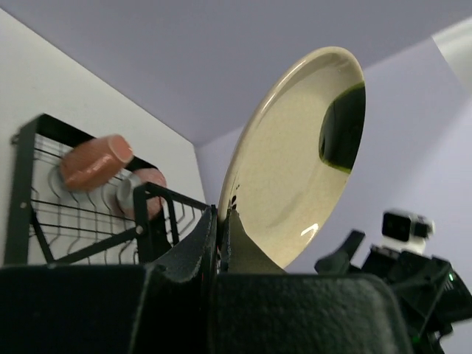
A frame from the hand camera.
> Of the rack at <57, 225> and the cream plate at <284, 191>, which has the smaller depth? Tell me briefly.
the cream plate
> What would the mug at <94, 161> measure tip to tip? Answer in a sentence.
It comes to about 120 mm.
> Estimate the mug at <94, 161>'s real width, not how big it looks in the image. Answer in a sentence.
It measures about 75 mm.
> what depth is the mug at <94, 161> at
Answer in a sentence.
The mug at <94, 161> sits about 464 mm away.
